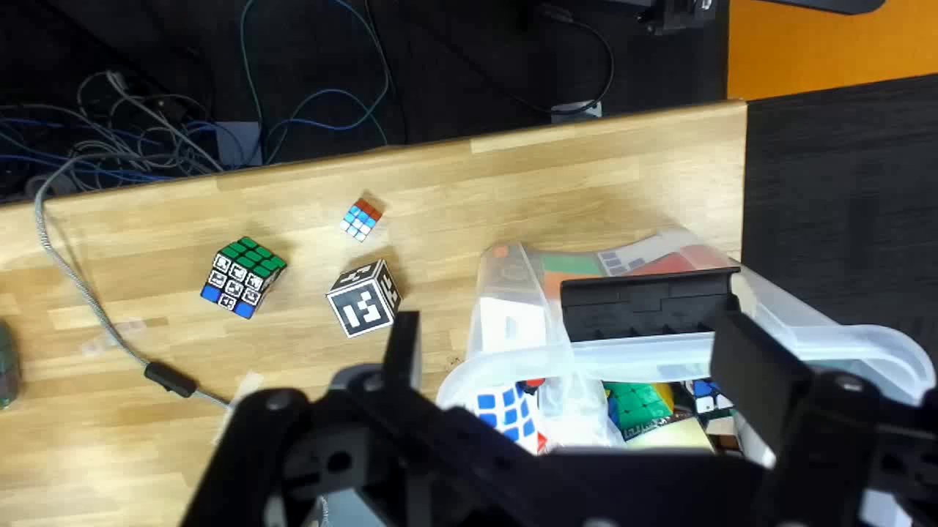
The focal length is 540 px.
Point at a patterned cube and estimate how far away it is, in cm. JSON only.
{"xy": [249, 268], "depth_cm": 54.0}
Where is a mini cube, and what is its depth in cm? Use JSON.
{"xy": [363, 295], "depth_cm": 54.6}
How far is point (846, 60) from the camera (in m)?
0.912
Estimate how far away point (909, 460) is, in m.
0.113
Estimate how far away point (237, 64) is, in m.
1.258
